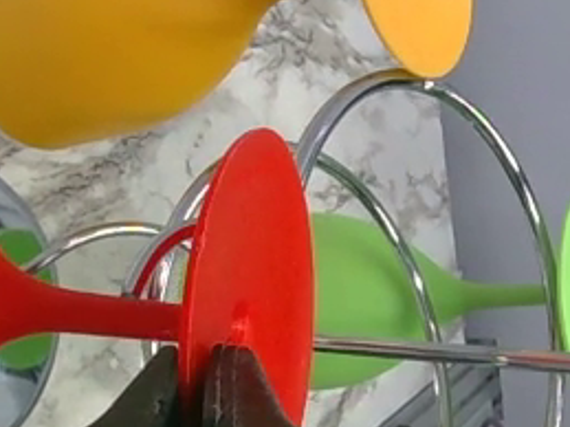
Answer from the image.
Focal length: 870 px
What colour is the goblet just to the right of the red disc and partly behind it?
Green
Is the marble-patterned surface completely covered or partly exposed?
The marble-patterned surface is partly exposed.
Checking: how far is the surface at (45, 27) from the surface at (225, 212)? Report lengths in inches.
approximately 6.7 inches
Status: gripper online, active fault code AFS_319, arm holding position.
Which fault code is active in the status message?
The active fault code is AFS_319.
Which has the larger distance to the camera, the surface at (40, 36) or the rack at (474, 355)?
the surface at (40, 36)
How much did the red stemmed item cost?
The photo doesn't show what the red stemmed item cost, so I can't tell.
